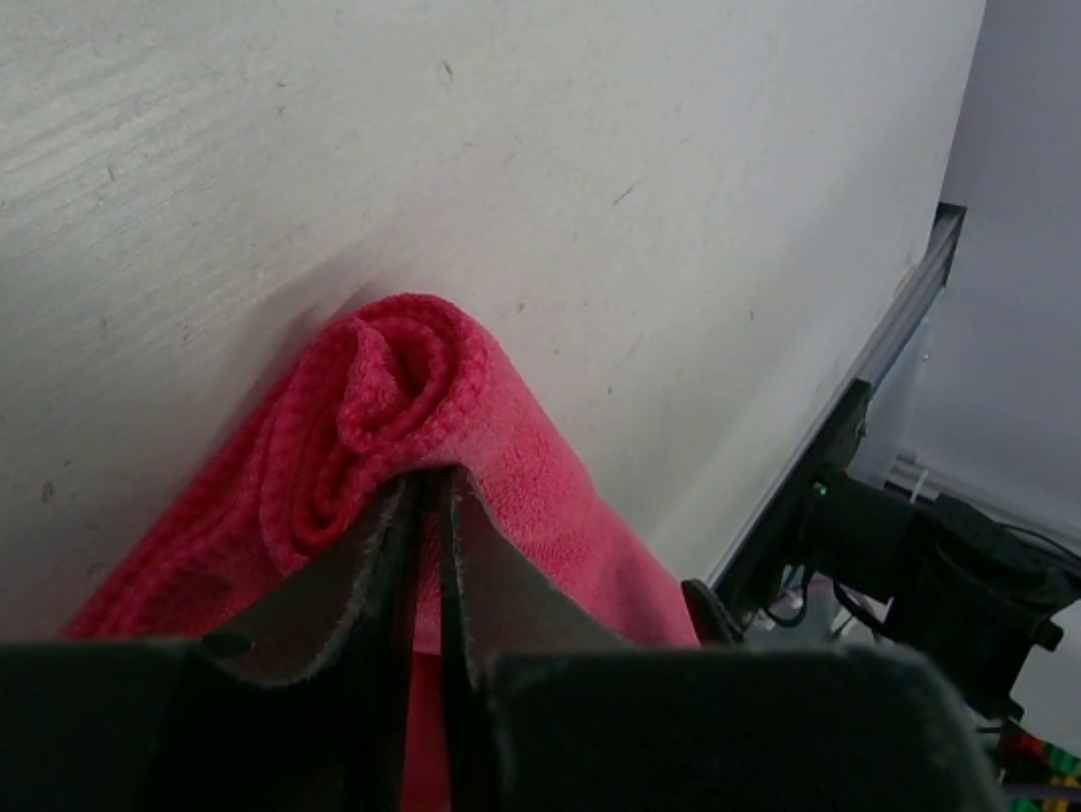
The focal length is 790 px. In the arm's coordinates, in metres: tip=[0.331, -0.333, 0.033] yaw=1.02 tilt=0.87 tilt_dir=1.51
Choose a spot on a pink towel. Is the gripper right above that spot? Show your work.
Pink towel: pixel (405, 385)
Where the gripper would land: (346, 422)
Gap right in the image ≈ -0.001 m
Gap up in the image ≈ 0.017 m
Image right, in the arm's axes = (cos(yaw), sin(yaw)) = (cos(1.02), sin(1.02)) = (0.523, 0.852)
Image up, in the arm's axes = (-sin(yaw), cos(yaw)) = (-0.852, 0.523)
Move = gap right · image right + gap up · image up = -0.001 · (0.523, 0.852) + 0.017 · (-0.852, 0.523) = (-0.015, 0.008) m
Target = tip + move = (0.331, -0.333) + (-0.015, 0.008) = (0.316, -0.325) m
Distance to move = √((-0.015)² + 0.008²) = 0.017 m
Lined up (within 0.02 m)? 0.017 < 0.02, so yes
